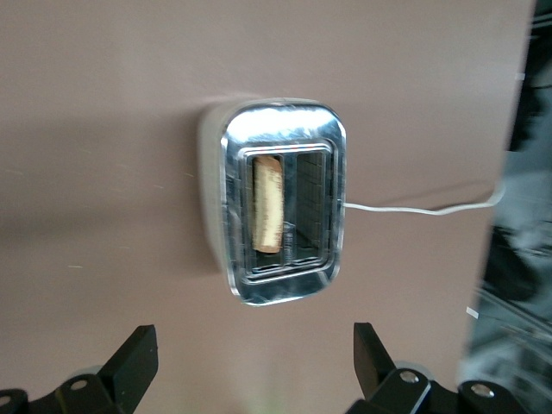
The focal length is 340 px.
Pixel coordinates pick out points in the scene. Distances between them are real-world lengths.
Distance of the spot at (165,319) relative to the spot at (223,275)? Somewhere around 12 cm.
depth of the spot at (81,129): It's 44 cm away.
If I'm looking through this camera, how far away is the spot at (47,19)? Roughly 40 cm from the viewpoint.
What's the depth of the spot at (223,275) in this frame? It's 58 cm away.
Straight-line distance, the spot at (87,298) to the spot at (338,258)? ~39 cm
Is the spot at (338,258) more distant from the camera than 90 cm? No.
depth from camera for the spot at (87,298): Its depth is about 51 cm.
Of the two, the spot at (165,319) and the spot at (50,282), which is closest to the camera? That would be the spot at (50,282).
